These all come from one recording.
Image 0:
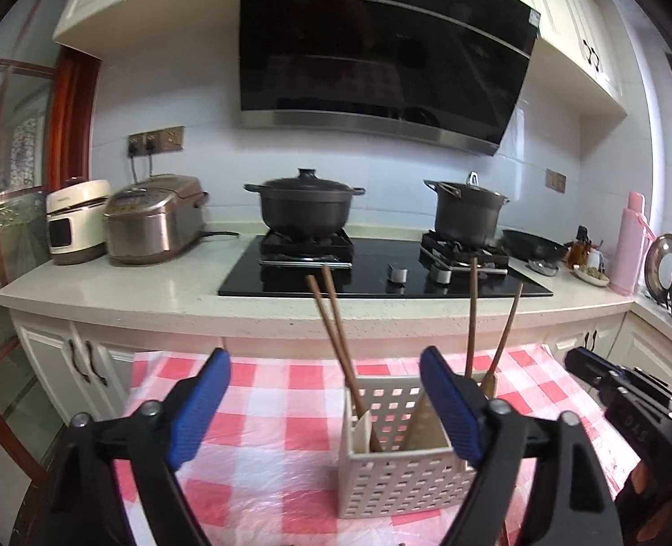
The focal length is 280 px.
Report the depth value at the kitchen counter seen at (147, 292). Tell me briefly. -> Close to 44.8 centimeters.
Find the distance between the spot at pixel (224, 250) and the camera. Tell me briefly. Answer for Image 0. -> 73.1 centimeters from the camera.
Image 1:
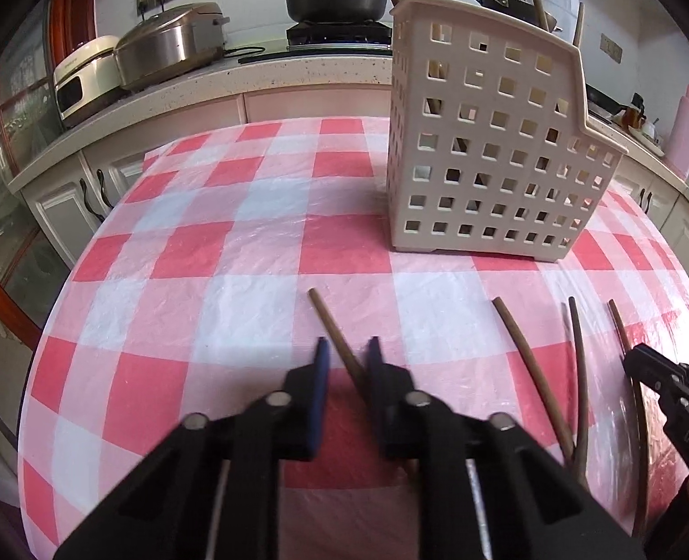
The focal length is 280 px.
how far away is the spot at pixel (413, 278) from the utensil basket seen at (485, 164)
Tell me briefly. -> That's roughly 7.8 centimeters.
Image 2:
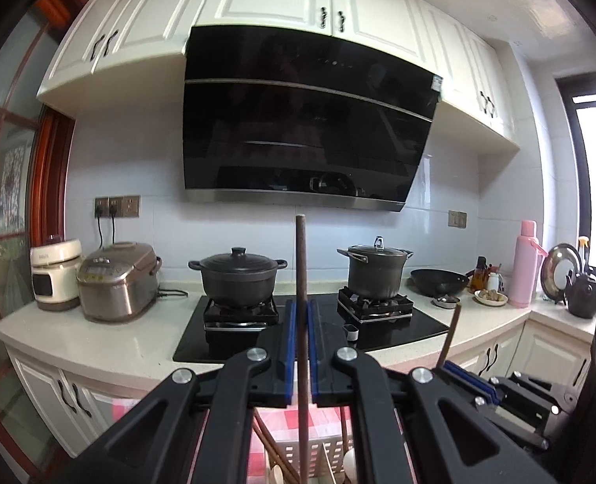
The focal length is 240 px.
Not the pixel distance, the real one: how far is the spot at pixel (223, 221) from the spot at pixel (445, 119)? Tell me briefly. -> approx 111.0 centimeters
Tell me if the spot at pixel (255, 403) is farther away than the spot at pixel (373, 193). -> no
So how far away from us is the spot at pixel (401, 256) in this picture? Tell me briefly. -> About 72.9 centimeters.
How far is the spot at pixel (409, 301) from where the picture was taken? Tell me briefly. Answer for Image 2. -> Depth: 76.0 centimeters.
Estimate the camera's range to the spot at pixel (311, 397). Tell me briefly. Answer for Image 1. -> Approximately 8.2 centimeters.
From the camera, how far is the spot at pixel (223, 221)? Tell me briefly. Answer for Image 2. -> 95.8 centimeters, roughly.
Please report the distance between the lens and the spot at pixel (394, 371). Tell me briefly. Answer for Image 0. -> The camera is 45.1 centimeters from the spot at pixel (394, 371).
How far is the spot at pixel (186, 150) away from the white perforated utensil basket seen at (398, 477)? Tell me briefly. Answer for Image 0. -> My estimate is 106.4 centimeters.
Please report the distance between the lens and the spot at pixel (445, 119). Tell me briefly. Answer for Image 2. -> Its depth is about 87.6 centimeters.
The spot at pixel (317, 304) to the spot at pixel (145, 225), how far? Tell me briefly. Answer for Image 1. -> Roughly 19.0 centimeters in a straight line.
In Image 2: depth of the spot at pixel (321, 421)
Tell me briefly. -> Estimated at 41.2 centimeters.
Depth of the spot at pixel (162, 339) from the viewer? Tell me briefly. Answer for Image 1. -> It's roughly 13.4 centimeters from the lens.
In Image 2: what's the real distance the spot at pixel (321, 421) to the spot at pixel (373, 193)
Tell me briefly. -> I'd say 83.1 centimeters.
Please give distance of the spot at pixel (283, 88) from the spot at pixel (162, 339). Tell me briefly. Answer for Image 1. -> The distance is about 35.1 centimeters.
